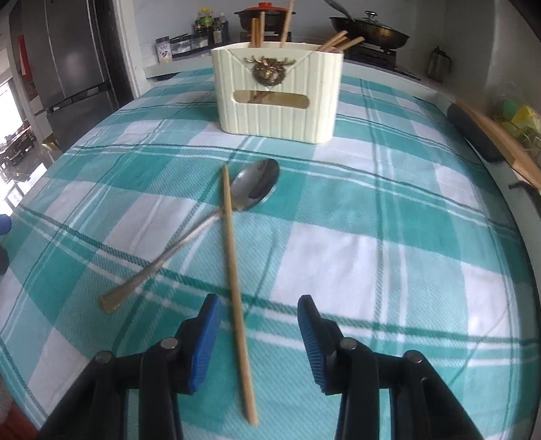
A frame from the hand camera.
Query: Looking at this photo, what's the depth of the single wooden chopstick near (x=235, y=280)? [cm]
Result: about 15.8 centimeters
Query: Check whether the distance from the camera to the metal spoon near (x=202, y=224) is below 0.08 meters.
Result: no
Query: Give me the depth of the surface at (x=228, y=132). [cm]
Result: about 30.8 centimeters
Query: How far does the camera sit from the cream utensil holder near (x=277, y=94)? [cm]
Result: about 24.9 centimeters
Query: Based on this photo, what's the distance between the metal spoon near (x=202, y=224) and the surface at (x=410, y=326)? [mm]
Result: about 191 millimeters
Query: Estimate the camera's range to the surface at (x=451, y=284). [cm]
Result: about 15.3 centimeters
